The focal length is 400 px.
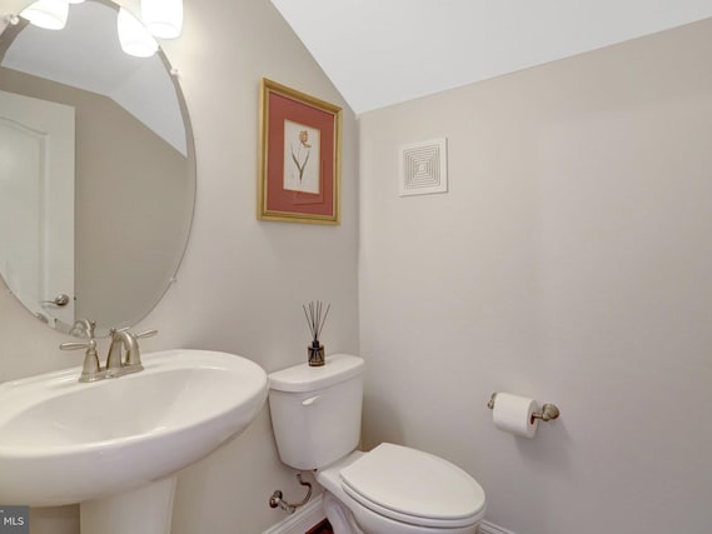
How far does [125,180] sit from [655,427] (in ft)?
5.93

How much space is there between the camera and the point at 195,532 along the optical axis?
1.27 m

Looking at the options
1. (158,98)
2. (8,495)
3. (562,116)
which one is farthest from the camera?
(562,116)

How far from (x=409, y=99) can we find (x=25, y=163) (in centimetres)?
143

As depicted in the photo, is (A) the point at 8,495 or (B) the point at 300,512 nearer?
(A) the point at 8,495

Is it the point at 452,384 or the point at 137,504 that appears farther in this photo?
the point at 452,384

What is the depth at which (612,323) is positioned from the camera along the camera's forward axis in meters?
1.36

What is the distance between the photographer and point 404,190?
5.90 ft

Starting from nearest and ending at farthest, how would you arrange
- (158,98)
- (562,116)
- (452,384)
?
(158,98) → (562,116) → (452,384)

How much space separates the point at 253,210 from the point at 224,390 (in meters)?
0.69

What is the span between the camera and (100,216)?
109 cm

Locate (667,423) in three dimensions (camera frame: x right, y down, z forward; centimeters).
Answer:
(98, 49, 128)

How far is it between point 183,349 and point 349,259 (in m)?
0.89

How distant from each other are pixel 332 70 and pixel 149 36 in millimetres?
798

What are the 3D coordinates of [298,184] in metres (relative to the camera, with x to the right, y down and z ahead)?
(-0.24, -0.34, 1.62)

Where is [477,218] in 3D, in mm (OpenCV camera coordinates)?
(488, -197, 1621)

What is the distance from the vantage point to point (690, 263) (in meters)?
1.24

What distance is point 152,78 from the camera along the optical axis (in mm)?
1184

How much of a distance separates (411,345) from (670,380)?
905 millimetres

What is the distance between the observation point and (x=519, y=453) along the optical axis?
1.53m

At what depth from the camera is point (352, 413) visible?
1.56 metres

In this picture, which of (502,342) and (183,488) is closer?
(183,488)

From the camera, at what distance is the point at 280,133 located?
60.7 inches
